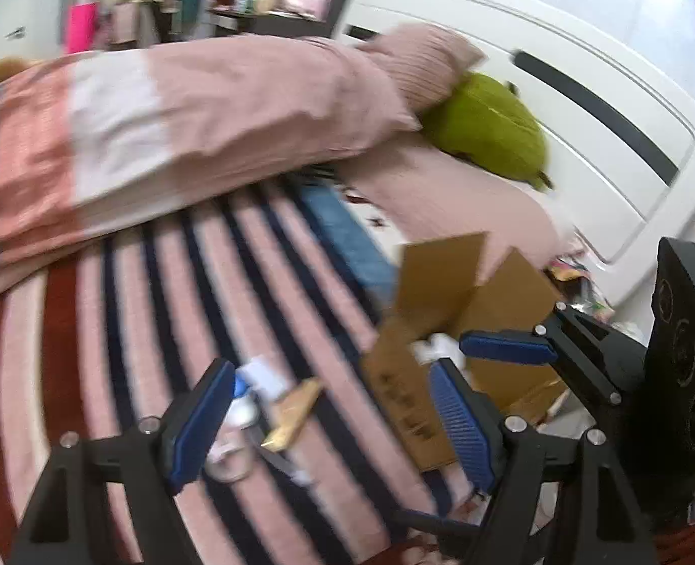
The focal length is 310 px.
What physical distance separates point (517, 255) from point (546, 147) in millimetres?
494

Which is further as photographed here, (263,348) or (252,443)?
(263,348)

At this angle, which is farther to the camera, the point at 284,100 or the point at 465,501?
the point at 284,100

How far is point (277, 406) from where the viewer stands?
31.1cm

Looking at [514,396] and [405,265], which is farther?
[514,396]

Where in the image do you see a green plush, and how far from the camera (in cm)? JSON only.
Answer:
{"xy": [485, 125], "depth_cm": 56.9}

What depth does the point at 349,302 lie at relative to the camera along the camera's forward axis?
428mm

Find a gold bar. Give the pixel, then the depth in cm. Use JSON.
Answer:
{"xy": [294, 415], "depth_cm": 29.7}

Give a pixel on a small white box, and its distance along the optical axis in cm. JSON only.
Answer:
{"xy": [261, 375], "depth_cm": 31.8}

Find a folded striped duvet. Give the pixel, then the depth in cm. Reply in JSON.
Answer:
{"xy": [158, 130], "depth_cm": 35.4}

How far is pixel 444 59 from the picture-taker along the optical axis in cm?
49.5

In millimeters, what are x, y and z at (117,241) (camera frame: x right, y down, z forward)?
(-361, -64, 386)

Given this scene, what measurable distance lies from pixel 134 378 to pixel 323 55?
594 millimetres

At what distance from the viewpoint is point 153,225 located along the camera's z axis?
428 mm

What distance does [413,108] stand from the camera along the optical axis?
552 mm

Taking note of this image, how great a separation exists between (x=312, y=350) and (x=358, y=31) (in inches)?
52.31

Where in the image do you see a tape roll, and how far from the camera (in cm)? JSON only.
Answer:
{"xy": [228, 463], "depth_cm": 25.4}

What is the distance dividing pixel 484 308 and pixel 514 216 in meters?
0.264

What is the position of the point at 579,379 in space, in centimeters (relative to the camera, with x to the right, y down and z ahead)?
(12.5, 5.2, 12.5)

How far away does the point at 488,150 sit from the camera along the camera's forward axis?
594 mm

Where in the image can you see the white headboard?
[612, 150]

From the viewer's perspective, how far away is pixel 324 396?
331 millimetres

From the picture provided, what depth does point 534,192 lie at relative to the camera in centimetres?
58.9
